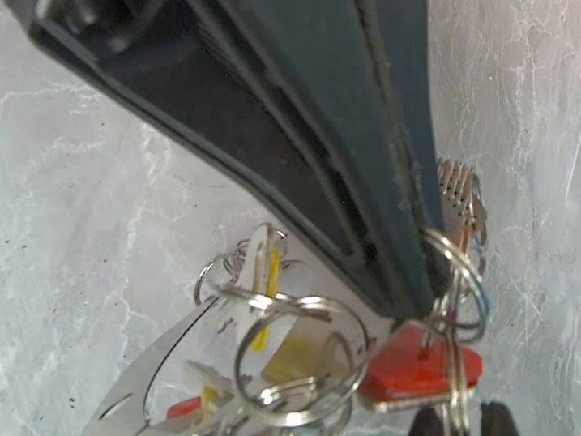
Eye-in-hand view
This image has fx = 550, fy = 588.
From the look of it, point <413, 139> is 81 millimetres from the camera.
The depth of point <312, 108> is 72 millimetres.
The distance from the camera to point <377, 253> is 92 millimetres.
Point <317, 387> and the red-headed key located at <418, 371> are 18 millimetres apart.
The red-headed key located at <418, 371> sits 101 millimetres from the camera.
